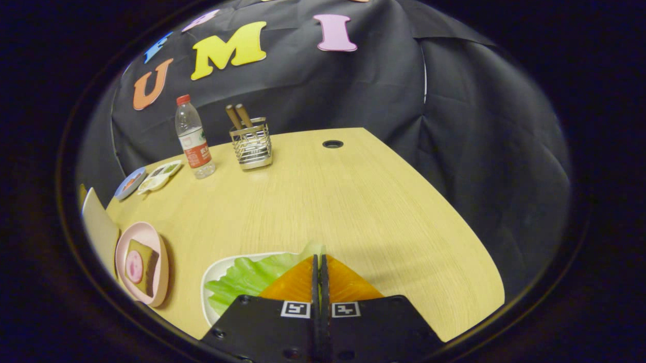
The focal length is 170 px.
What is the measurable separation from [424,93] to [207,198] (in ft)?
3.02

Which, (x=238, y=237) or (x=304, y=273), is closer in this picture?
(x=304, y=273)

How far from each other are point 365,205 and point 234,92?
0.70m

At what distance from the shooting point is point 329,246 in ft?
0.61

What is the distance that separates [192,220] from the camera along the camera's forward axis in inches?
8.40

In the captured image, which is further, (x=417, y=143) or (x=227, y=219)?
(x=417, y=143)

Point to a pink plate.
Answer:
(160, 275)

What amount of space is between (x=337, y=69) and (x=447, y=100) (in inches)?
18.83

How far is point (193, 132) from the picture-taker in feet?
0.88

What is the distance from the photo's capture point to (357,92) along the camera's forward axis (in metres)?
0.61

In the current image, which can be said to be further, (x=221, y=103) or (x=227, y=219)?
(x=221, y=103)

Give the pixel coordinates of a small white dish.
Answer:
[160, 177]

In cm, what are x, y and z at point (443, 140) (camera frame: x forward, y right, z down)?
(53.8, 50.1, -20.5)

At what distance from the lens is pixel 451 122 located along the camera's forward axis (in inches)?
18.35

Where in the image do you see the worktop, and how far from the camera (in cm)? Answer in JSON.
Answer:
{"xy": [327, 203], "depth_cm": 25.5}

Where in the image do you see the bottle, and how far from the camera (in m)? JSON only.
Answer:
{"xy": [193, 137], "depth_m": 0.271}

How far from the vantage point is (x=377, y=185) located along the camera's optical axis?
0.29 meters

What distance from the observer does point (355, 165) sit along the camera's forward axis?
36.4 centimetres

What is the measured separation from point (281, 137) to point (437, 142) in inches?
25.29

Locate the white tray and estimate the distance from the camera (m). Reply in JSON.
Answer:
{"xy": [213, 275], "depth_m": 0.129}

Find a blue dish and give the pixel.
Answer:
(129, 184)

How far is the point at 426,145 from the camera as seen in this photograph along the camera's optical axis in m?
0.64

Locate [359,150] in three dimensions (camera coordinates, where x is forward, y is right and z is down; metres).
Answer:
(0.441, 0.098, -0.098)
